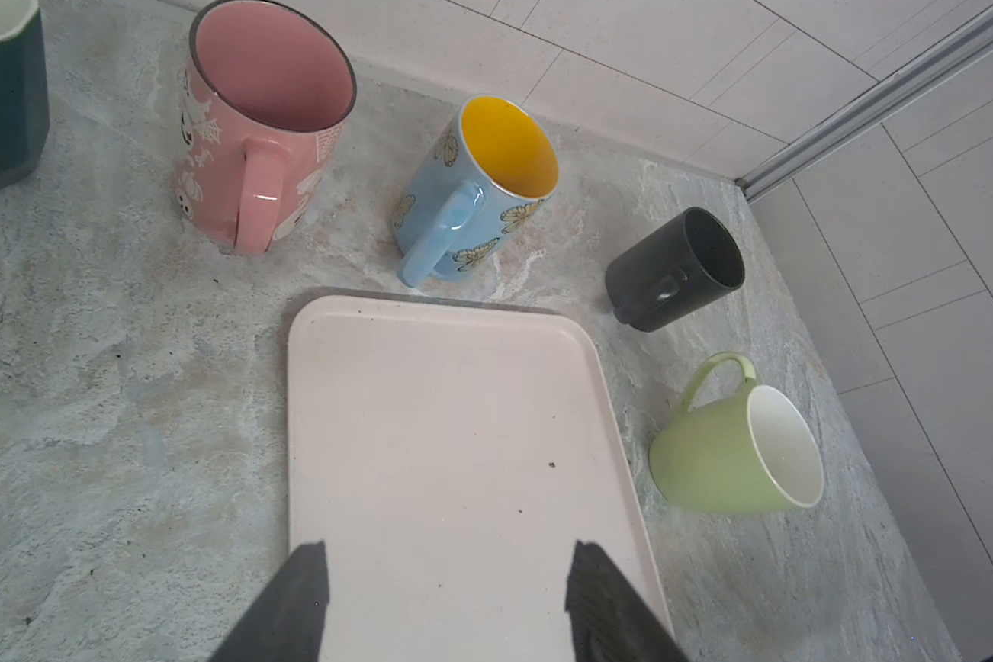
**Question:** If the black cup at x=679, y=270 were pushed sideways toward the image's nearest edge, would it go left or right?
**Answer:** Right

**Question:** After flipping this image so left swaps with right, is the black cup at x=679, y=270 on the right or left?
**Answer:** Left

